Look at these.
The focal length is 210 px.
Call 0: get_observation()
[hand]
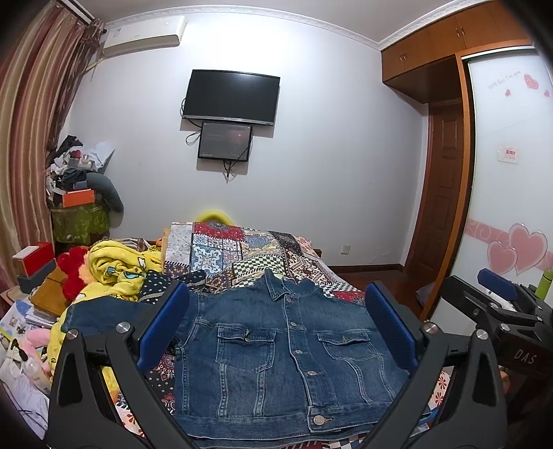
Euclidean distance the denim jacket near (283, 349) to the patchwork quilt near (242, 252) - 0.56 m
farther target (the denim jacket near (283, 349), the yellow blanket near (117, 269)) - the yellow blanket
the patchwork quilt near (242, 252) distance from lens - 0.90 m
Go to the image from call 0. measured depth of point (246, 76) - 1.38 m
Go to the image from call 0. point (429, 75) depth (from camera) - 1.14 m
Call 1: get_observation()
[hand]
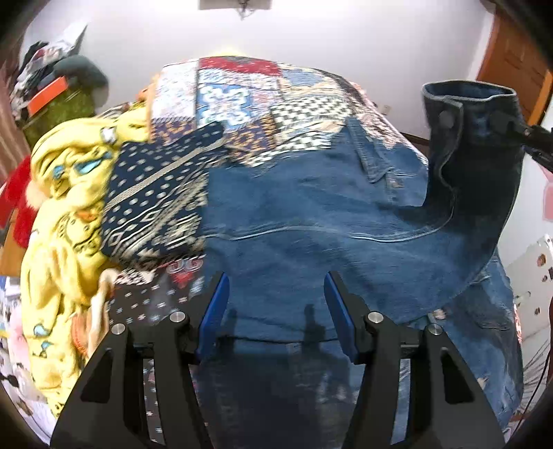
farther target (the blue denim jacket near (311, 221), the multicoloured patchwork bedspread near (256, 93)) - the multicoloured patchwork bedspread
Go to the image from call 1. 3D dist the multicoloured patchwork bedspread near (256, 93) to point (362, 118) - 0.29 m
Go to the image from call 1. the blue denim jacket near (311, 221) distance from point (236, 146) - 0.25 m
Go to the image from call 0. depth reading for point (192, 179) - 1.58 m
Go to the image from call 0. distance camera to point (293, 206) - 1.82 m
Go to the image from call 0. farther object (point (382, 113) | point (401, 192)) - point (401, 192)
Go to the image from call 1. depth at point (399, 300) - 0.18 m
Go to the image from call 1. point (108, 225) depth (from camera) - 0.21 m
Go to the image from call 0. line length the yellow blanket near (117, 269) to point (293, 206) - 1.48 m
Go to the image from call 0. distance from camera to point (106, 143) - 1.31 m
